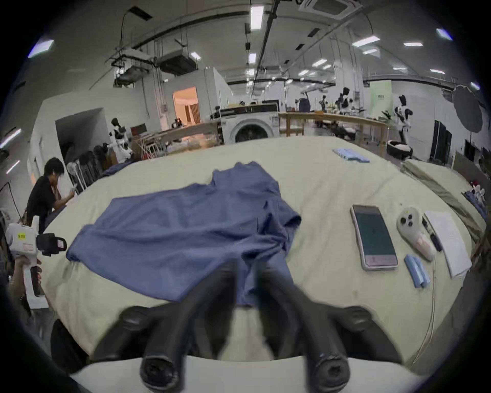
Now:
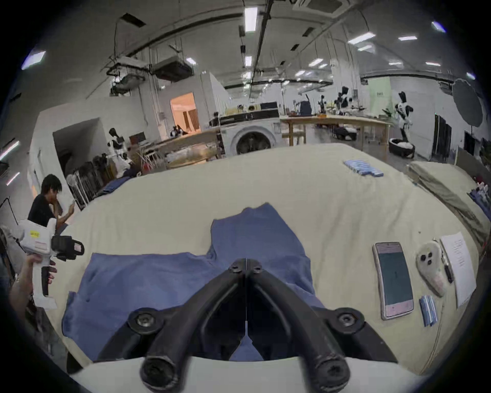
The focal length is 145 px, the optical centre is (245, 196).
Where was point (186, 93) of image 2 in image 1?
[189, 87]
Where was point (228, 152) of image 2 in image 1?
[227, 142]
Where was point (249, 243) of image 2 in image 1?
[237, 200]
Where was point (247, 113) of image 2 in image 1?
[247, 107]
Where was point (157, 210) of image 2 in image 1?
[158, 183]
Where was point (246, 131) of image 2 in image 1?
[245, 123]
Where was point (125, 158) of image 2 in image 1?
[126, 148]
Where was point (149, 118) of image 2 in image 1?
[151, 110]
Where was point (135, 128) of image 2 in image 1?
[136, 120]
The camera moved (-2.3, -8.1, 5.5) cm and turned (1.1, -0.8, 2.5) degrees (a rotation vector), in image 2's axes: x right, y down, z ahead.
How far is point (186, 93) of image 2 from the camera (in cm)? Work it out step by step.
In image 1: (189, 87)
Lens distortion: too large to triangulate
Estimated depth ~ 485.5 cm
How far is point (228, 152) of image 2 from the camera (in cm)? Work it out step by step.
In image 1: (227, 142)
Lens distortion: small
With the camera's turn undone = (227, 142) rotated by (-1.1, 0.8, -2.5) degrees = (227, 146)
Disparity in y = 146 - 152 = -6 px, too small to triangulate
Estimated depth ~ 143.2 cm
